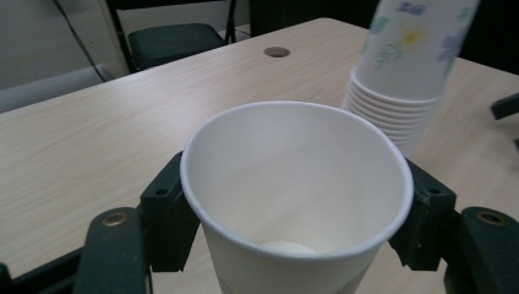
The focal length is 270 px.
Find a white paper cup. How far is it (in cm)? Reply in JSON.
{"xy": [294, 178], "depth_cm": 11.2}
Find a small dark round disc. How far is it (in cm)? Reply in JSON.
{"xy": [278, 52], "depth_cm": 50.1}
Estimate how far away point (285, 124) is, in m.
0.099
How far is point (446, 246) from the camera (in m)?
0.067
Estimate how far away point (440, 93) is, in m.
0.196
